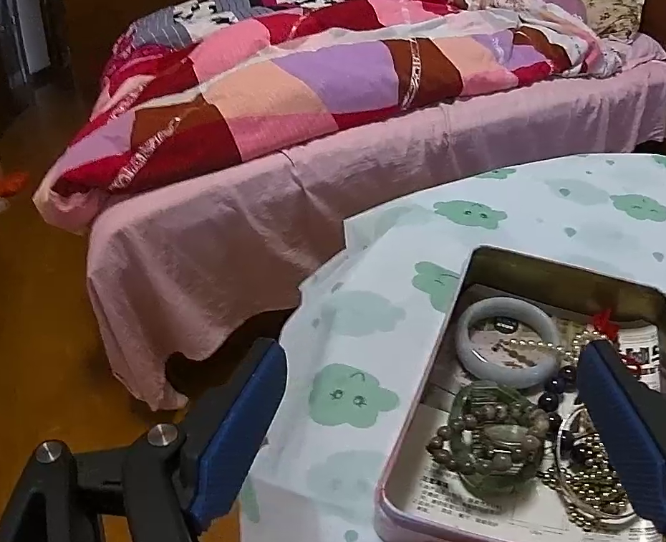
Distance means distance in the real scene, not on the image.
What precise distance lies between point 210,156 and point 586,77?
1.127m

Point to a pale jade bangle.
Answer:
[503,342]

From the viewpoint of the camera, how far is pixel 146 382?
86.5 cm

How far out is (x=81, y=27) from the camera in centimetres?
235.0

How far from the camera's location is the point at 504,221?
0.376m

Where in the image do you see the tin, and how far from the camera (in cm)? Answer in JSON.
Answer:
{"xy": [422, 461], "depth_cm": 22.3}

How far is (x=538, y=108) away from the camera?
3.248ft

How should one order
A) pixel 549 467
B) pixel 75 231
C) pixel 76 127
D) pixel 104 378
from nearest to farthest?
1. pixel 549 467
2. pixel 75 231
3. pixel 104 378
4. pixel 76 127

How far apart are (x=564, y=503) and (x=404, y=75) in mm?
900

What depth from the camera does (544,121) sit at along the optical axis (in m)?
0.997

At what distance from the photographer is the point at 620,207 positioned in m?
0.375

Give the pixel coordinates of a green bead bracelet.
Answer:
[490, 439]

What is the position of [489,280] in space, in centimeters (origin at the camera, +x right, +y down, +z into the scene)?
(11.5, 0.8, 31.2)

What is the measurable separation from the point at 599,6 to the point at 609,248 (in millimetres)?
1594

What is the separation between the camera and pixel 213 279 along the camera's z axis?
84.0 centimetres

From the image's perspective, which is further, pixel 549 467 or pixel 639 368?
pixel 639 368

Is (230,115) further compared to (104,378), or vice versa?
(104,378)

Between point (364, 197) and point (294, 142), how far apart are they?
0.181m

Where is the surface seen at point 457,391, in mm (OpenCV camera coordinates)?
(74, 75, 258)

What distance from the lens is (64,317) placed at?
1242 mm
